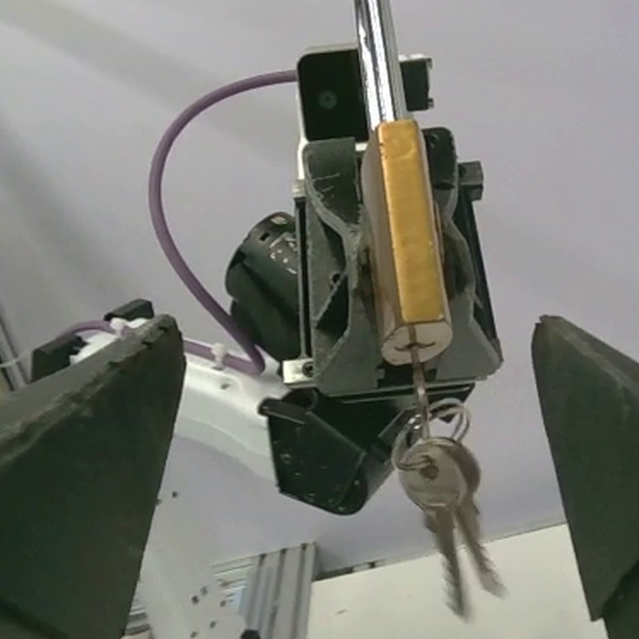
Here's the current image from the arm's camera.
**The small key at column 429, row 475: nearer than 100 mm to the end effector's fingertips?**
yes

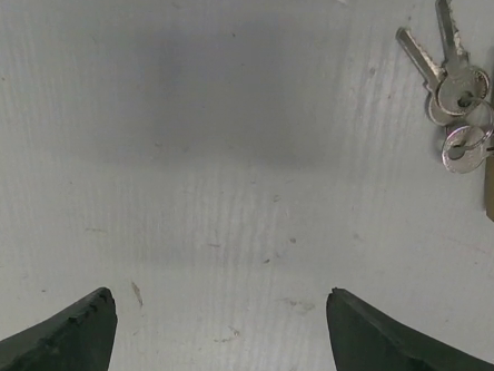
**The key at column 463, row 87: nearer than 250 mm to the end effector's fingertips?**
yes

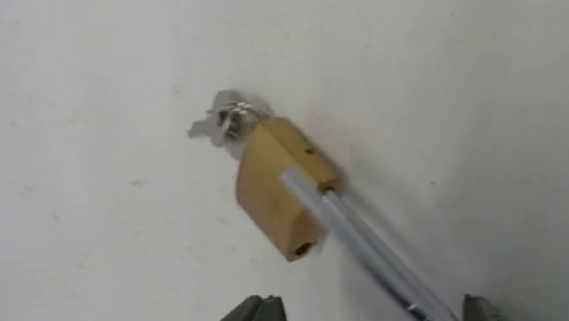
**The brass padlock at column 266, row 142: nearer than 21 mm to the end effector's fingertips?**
no

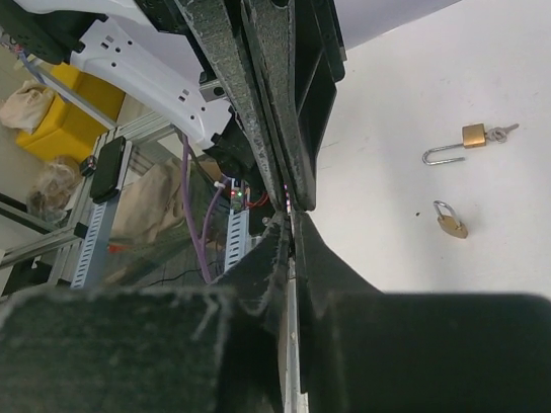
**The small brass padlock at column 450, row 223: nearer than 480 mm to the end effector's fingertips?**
yes

